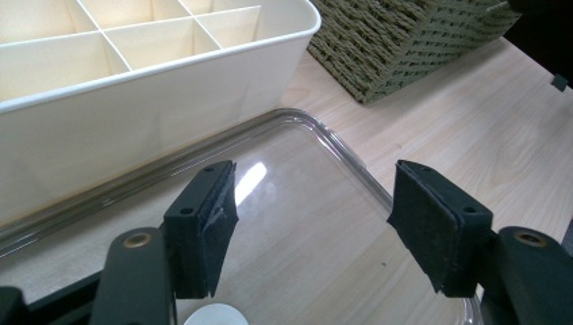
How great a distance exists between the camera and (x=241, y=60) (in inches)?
6.10

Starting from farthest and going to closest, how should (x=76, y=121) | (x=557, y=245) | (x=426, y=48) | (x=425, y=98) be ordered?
1. (x=425, y=98)
2. (x=426, y=48)
3. (x=76, y=121)
4. (x=557, y=245)

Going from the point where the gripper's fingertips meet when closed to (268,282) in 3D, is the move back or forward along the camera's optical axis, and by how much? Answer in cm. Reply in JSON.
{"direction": "forward", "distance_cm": 5.1}

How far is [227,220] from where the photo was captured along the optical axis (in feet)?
0.296

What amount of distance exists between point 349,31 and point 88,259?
246mm

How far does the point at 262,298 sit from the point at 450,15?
254 mm

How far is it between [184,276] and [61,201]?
0.410 ft

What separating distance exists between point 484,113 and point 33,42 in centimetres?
40.0

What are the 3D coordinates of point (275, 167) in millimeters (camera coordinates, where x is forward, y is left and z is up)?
(207, 9, -3)

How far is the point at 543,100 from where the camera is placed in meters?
0.398

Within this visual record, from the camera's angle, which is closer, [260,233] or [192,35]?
[260,233]

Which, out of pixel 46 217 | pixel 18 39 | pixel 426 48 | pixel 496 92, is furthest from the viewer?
pixel 496 92

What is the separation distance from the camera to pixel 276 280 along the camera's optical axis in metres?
0.166

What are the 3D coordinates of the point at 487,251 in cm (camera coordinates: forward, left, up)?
(6.7, -4.6, -2.0)

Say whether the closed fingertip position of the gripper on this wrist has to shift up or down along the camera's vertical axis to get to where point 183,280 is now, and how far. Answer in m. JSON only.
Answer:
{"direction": "down", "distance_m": 0.022}

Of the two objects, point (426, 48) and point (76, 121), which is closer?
point (76, 121)

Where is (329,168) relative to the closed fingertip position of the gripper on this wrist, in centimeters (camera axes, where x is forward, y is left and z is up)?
(10.8, -2.2, 0.3)

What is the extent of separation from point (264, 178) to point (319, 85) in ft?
0.386

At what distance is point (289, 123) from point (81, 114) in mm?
144

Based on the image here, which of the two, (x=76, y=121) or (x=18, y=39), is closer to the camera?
(x=76, y=121)

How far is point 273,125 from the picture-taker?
0.746ft

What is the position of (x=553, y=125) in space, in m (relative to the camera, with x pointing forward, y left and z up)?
(0.369, -0.338, 0.047)

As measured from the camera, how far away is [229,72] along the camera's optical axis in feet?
0.515

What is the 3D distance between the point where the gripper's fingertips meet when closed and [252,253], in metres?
0.079

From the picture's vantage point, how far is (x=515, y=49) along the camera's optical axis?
0.467 meters

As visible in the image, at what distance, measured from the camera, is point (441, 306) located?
7.34 inches

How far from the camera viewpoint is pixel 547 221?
266mm
